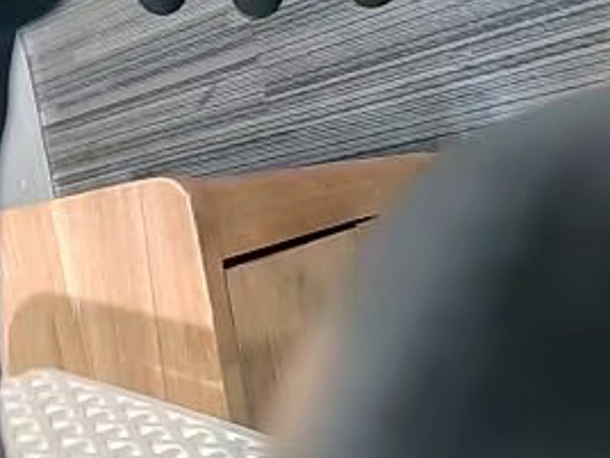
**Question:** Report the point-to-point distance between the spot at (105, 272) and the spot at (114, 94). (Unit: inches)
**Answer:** They're about 26.3 inches apart.

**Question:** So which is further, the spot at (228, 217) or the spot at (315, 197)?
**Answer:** My answer is the spot at (315, 197).

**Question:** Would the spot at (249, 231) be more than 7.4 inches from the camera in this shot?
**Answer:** yes

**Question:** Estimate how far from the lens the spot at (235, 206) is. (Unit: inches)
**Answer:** 13.3 inches from the camera.

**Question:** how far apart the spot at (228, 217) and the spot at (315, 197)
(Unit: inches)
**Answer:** Around 3.7 inches.

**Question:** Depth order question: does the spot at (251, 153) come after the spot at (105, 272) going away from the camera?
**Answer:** yes

